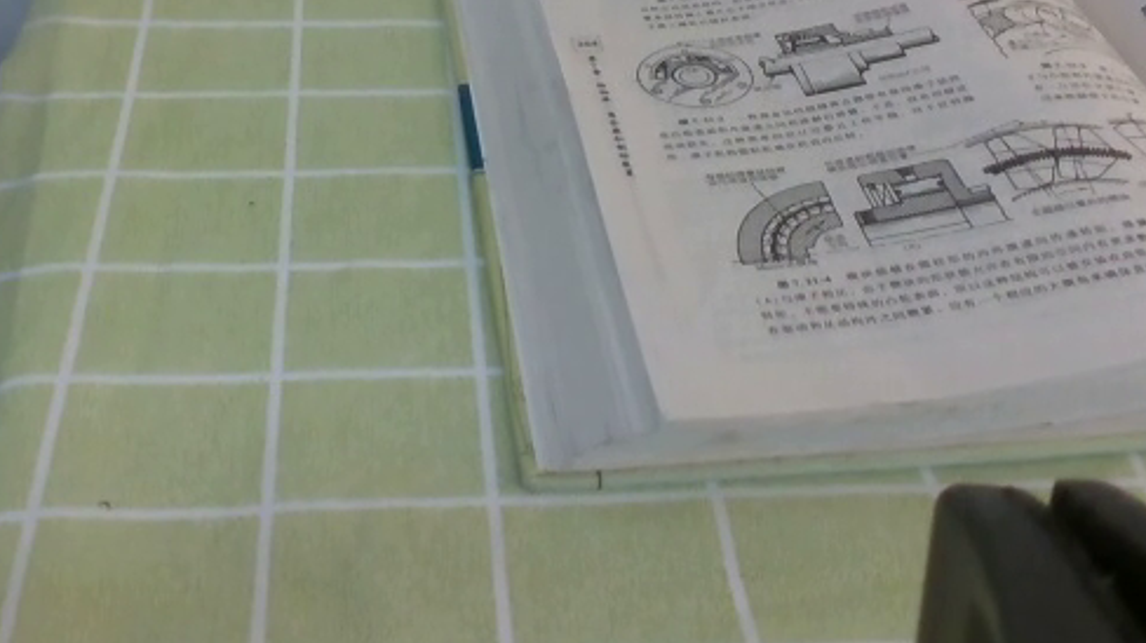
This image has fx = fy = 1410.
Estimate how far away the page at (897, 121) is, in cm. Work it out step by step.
Actual size ≈ 15.4 cm
Endpoints: (591, 161), (1145, 90)
Size in the image = √((1145 − 591)² + (161 − 90)²) = 559 px
Distance = focal length × actual size / size in the image = 1410 × 15.4 / 559 = 38.8 cm
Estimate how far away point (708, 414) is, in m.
0.313
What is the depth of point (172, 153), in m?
0.410
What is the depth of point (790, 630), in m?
0.289
